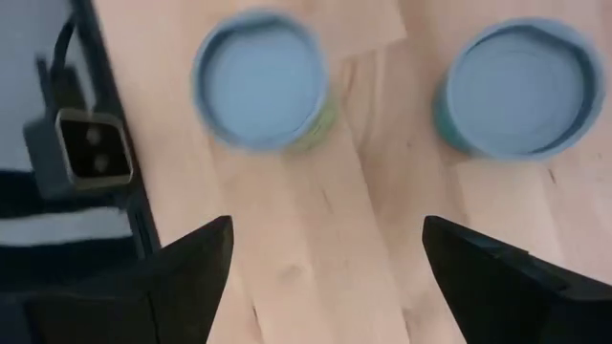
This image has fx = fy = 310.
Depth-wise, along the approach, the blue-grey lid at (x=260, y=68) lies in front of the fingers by 0.056 m.
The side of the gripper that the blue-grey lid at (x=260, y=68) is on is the left.
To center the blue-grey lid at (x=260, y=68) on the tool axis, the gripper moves 0.031 m left and 0.051 m up.
